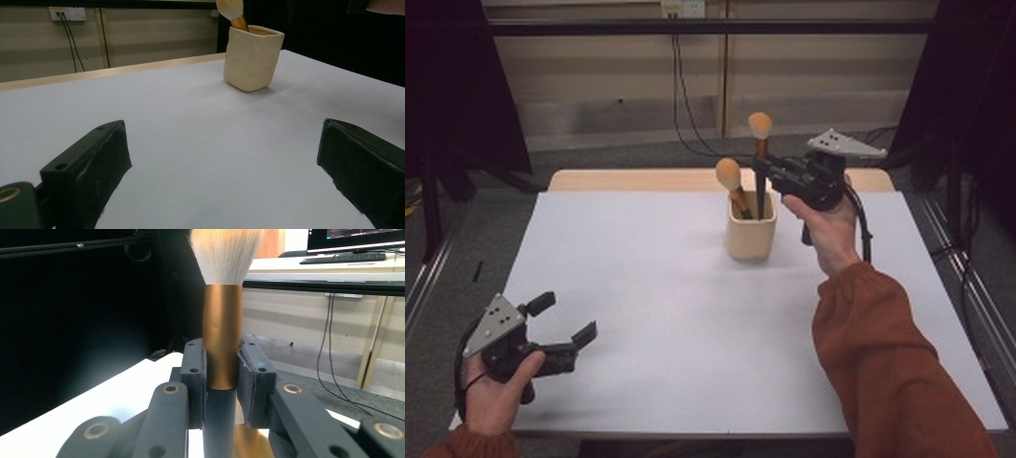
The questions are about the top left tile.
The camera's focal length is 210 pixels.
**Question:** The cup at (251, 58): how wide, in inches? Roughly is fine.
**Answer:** 4in

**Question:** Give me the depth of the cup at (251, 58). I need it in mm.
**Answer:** 362mm

